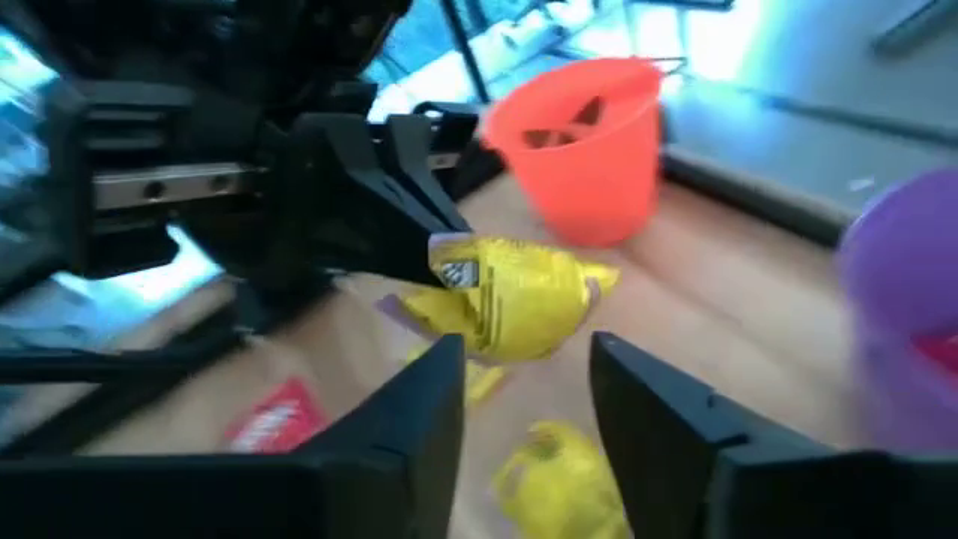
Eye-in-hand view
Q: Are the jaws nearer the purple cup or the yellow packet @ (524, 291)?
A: yellow packet
